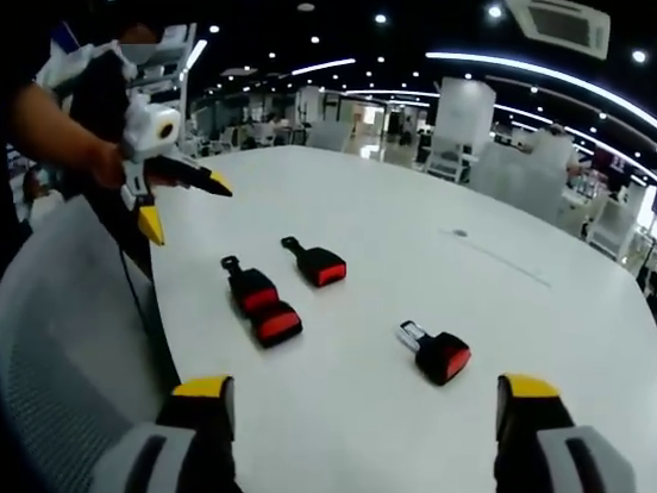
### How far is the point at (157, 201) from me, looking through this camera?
68.2 cm

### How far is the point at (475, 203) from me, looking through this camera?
82.2 cm

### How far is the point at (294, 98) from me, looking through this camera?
575.4 cm

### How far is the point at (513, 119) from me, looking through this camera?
447.5 cm

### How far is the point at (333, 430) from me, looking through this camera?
17.1 cm

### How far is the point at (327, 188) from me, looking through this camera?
78.6 cm

